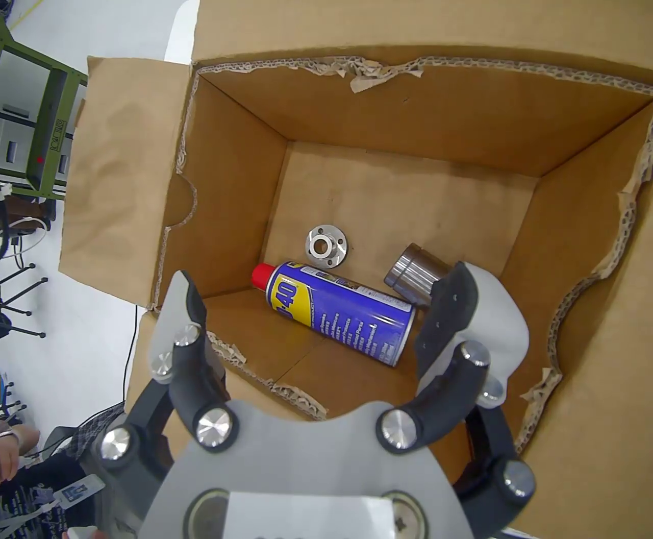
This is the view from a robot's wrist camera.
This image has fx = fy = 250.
Input: For this image, determine the depth of the spot at [341, 501]. Use cm. Just the number.
Output: 4.6
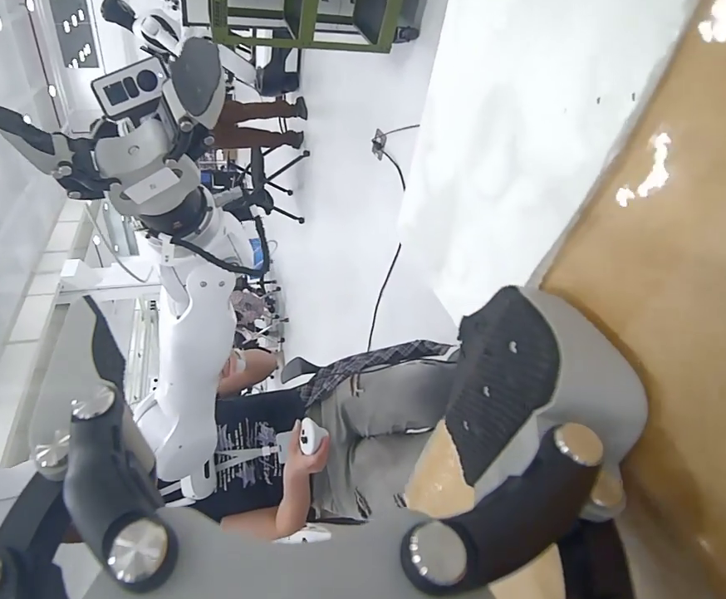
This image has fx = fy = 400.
Input: For this image, determine the depth of the spot at [581, 449]. Use cm. Just the number.
Output: 7.0
